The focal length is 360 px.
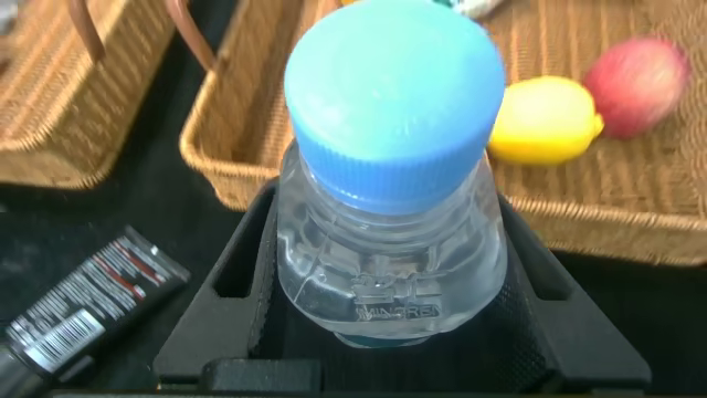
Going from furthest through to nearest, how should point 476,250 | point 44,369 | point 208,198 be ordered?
point 208,198
point 44,369
point 476,250

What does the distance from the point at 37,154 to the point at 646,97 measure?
459 mm

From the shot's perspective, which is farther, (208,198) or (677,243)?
(208,198)

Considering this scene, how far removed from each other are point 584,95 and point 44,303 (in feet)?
1.333

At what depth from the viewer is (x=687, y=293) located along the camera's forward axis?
0.256 m

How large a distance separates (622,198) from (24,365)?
43.8cm

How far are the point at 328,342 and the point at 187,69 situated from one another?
0.312 m

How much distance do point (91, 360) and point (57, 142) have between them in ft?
0.550

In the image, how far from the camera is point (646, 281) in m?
0.262

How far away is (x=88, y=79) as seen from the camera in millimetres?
293

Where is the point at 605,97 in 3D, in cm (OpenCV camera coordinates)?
(19.5, -8.0, 27.1)

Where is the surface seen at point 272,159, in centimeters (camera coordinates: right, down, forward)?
(-7.0, -3.8, 32.0)

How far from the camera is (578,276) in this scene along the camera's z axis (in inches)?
10.47

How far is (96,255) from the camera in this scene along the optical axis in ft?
0.961

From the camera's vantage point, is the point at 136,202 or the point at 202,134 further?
the point at 136,202

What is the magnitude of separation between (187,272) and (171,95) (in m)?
0.190

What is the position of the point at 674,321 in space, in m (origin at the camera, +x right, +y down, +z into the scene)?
(0.227, 0.083, 0.249)

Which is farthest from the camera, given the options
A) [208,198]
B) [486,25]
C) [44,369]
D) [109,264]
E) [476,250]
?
[486,25]

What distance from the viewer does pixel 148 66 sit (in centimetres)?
36.3

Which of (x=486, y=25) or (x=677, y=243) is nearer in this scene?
(x=677, y=243)

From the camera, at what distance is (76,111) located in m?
0.287

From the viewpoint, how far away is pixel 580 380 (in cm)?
7.3

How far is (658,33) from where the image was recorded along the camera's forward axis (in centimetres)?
34.2
